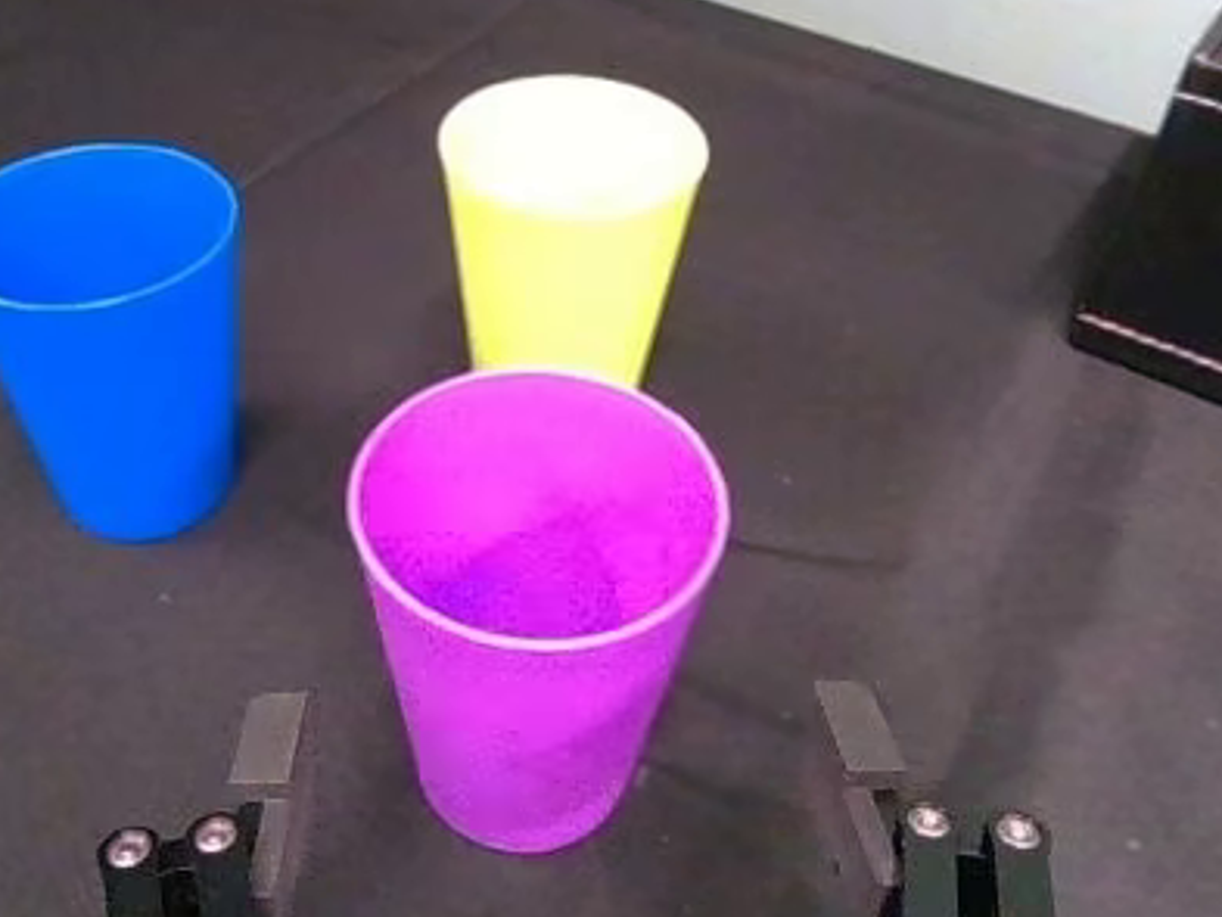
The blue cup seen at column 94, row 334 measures 2.2 inches across.
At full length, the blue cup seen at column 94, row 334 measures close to 3.7 inches.
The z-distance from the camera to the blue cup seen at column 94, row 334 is 9.7 inches.
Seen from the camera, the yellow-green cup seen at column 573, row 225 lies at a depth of 10.7 inches.
